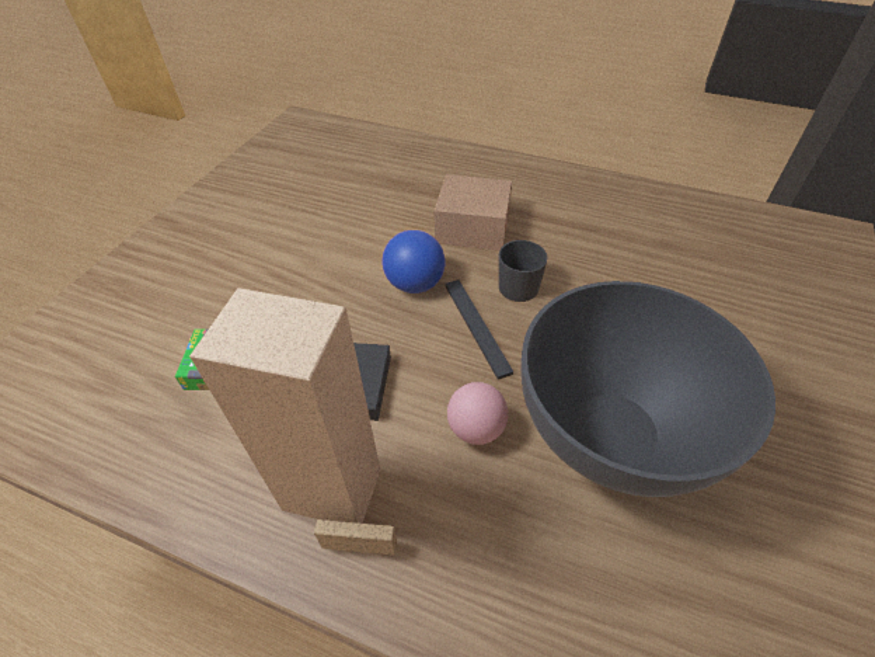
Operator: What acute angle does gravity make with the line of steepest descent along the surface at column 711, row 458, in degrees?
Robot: about 32 deg
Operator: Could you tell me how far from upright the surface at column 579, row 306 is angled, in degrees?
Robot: about 9 deg
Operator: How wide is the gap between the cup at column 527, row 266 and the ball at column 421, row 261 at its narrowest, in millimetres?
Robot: about 61 millimetres
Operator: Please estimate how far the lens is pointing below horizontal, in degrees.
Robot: about 49 deg
